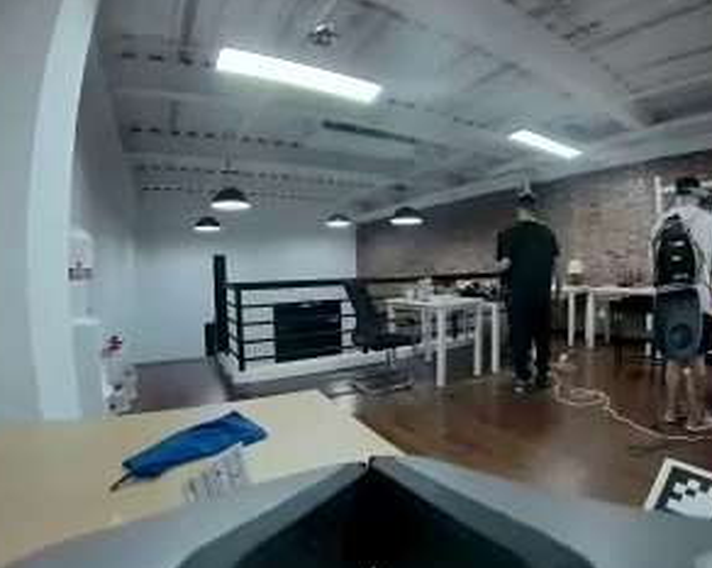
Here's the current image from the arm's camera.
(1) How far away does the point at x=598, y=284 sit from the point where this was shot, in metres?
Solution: 4.403
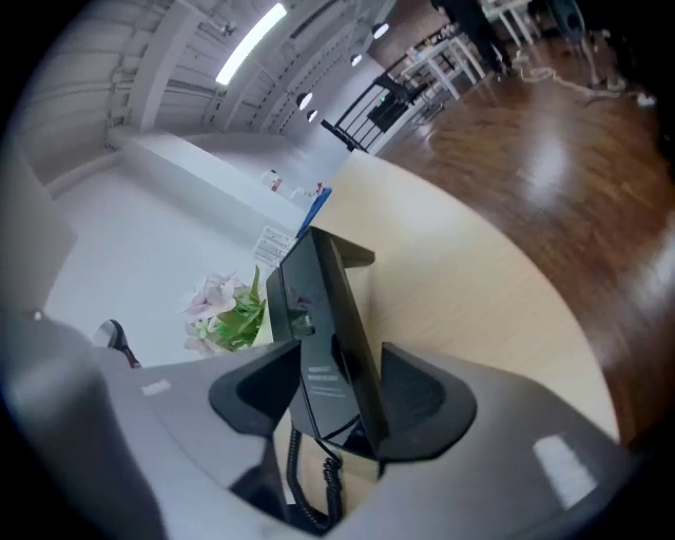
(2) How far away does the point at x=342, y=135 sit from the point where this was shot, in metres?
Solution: 3.148
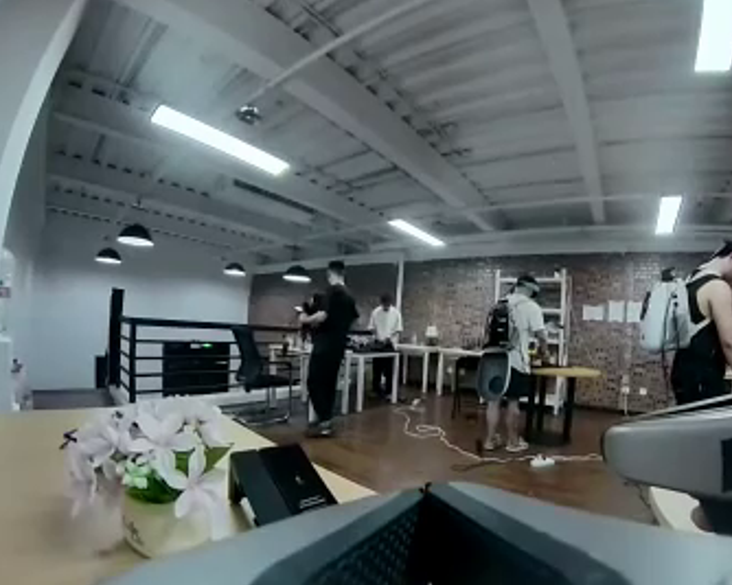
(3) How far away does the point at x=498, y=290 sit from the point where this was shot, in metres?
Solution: 4.699
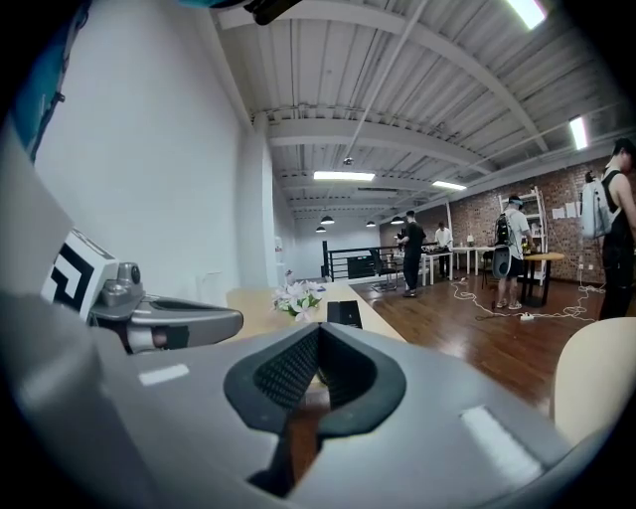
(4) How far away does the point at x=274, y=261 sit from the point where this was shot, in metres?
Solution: 1.958
